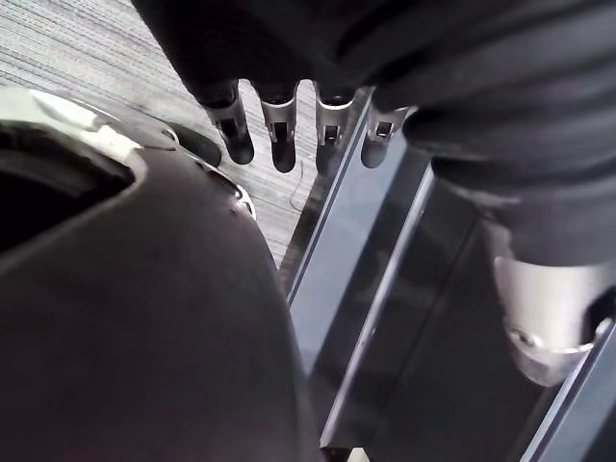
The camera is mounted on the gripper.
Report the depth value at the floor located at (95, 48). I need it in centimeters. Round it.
46 cm from the camera.
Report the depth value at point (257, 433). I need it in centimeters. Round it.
6 cm from the camera.
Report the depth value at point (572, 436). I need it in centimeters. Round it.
21 cm from the camera.
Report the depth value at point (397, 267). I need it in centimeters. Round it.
59 cm from the camera.
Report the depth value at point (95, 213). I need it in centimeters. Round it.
8 cm from the camera.
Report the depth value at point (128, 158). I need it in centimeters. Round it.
14 cm from the camera.
